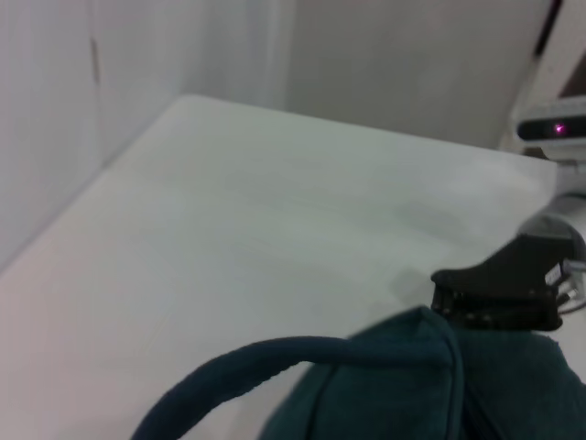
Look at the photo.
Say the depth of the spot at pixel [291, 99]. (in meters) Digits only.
1.70
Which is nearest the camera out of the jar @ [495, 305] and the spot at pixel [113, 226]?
no jar visible
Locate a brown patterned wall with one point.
not in this picture
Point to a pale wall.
[412, 64]
